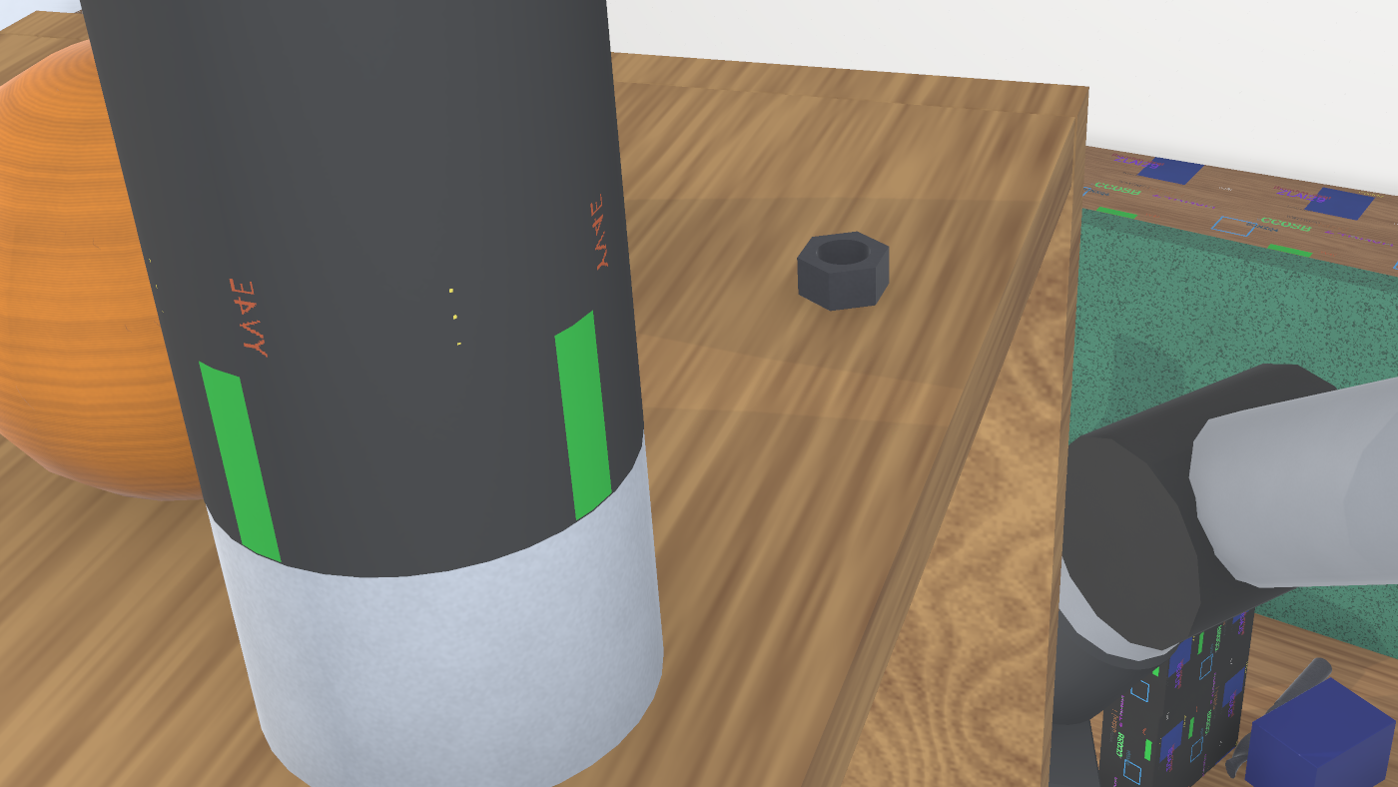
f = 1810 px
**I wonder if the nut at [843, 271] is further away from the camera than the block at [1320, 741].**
No.

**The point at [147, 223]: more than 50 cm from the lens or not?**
No.

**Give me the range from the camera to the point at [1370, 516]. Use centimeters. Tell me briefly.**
It's roughly 53.7 cm from the lens.

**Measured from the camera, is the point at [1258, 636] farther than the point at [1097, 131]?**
No.

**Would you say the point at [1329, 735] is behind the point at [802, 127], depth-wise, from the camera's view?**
Yes.

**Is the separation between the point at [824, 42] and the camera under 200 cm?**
No.

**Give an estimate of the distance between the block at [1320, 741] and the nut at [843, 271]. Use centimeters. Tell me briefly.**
About 76.4 cm, straight-line.

